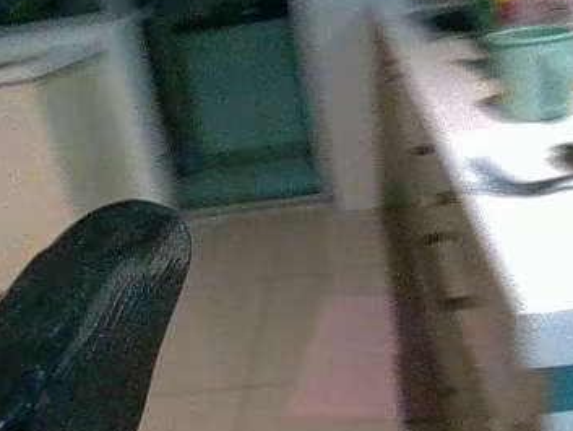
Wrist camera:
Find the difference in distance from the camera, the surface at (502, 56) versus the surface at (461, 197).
The surface at (502, 56) sits 4.2 in further back.
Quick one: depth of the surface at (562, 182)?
About 17.7 in.
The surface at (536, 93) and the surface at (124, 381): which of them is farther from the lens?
The surface at (536, 93), I'd say.
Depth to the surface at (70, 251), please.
It's 3.1 in away.
